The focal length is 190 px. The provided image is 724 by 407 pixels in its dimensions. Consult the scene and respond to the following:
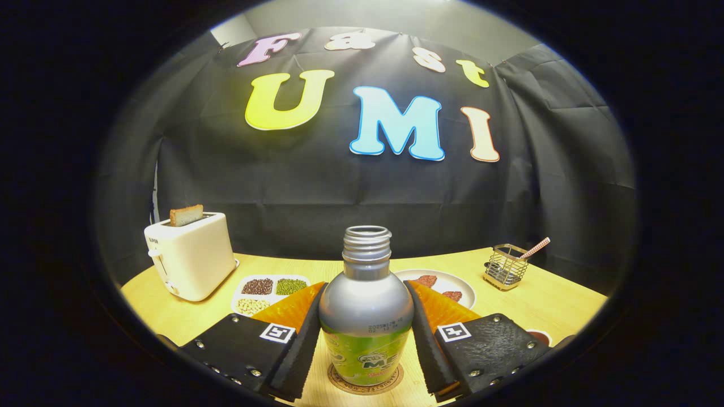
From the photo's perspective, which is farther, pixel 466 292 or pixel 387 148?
pixel 387 148

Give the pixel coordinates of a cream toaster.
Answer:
[188,257]

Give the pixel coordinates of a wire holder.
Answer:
(505,266)

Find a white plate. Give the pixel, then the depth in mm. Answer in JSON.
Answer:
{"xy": [462, 286], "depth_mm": 297}

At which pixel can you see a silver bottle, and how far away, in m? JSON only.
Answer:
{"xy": [366, 306], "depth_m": 0.087}

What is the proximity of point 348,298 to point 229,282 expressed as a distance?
1.243ft

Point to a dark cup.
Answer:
(540, 337)

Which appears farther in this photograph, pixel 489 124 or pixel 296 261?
pixel 489 124

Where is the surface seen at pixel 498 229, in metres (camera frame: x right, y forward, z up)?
(0.584, 0.630, -0.121)

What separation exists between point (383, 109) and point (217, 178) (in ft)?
1.92

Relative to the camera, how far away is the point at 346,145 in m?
0.51

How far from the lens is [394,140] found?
0.53 meters

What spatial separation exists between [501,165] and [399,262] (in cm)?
63.6

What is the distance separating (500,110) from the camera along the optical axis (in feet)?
2.04

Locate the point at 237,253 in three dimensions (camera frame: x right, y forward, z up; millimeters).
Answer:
(-407, 486, -180)

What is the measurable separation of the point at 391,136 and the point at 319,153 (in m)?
0.22

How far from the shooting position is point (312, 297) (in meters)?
0.11

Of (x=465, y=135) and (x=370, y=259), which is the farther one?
(x=465, y=135)

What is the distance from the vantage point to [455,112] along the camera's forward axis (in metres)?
0.57

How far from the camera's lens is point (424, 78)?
0.55 meters

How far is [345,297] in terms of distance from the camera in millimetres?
93

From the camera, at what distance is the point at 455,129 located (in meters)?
0.57

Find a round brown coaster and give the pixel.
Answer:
[335,381]
